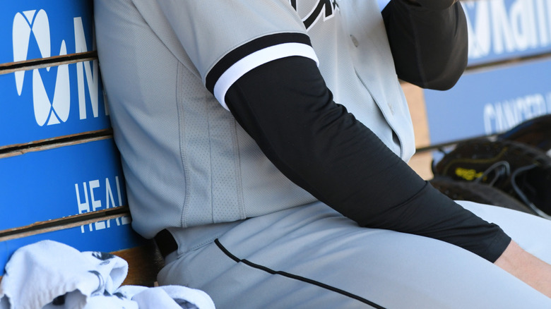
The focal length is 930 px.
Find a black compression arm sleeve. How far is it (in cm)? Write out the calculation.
Location: (346, 159)
Edge pixels: (238, 80), (492, 260)
Span in pixels = √((492 − 238)² + (260 − 80)²) = 311 px
Actual span ≈ 40.2 cm
Depth = focal length × actual span / span in pixels = 930 × 40.2 / 311 = 120.2 cm
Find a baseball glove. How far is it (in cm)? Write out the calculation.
Location: (478, 193)
Edge pixels: (429, 180), (535, 213)
Span in pixels = √((535 − 429)² + (213 − 180)²) = 111 px
Actual span ≈ 21.4 cm
Depth = focal length × actual span / span in pixels = 930 × 21.4 / 111 = 179.3 cm
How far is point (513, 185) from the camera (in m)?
1.89
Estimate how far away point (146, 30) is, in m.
1.25
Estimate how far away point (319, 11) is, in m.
1.33
